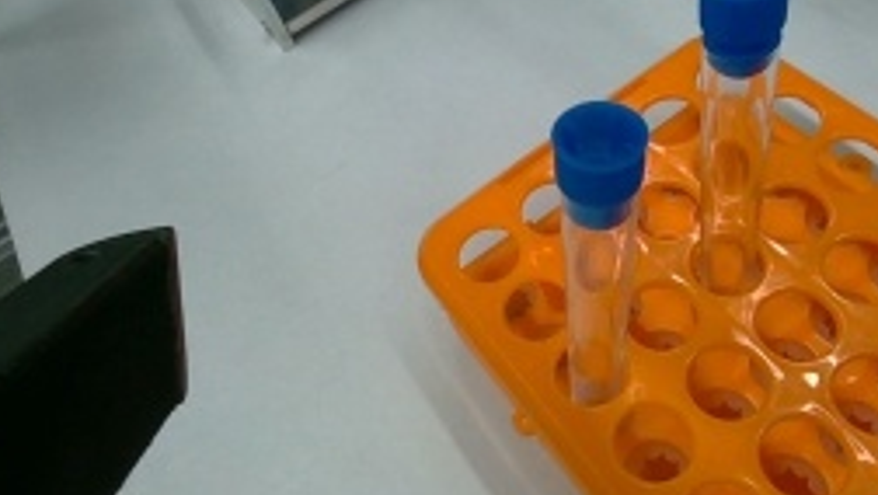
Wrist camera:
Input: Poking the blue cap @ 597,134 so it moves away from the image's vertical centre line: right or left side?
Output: left
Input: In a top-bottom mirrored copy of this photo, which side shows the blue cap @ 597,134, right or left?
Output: right
